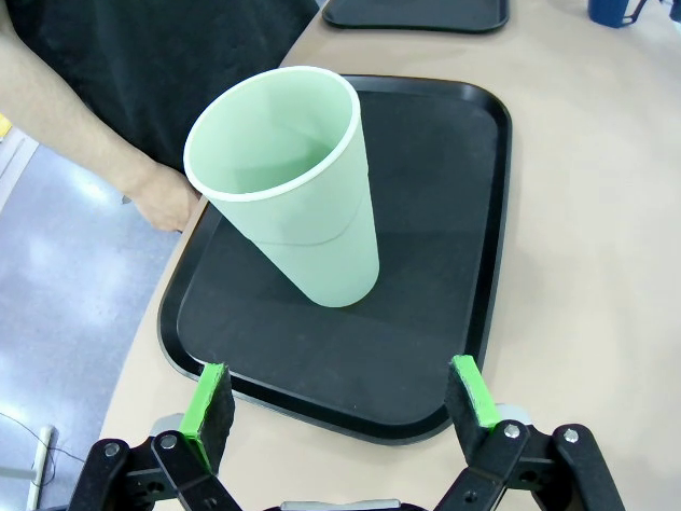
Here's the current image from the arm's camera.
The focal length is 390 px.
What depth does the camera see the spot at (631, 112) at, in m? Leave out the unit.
0.323
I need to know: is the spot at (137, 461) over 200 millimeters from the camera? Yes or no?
no
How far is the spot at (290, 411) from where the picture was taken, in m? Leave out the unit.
0.253
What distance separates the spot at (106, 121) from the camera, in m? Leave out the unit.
0.372
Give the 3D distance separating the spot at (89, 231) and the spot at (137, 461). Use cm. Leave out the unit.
204.7
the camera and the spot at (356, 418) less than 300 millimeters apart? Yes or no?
yes
